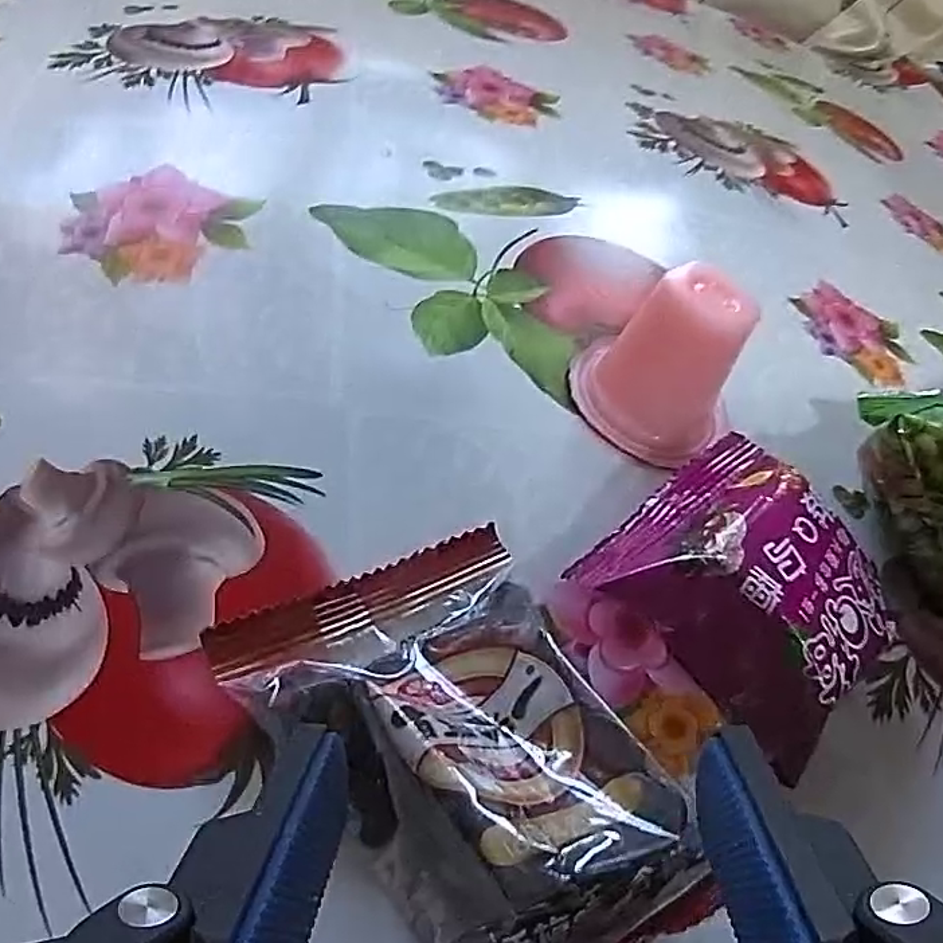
Is the purple packet located at 762,595 more than 3 cm wide, edge to edge? Yes or no? Yes.
Which is at less depth: the green packet located at 926,456 or the purple packet located at 762,595? The purple packet.
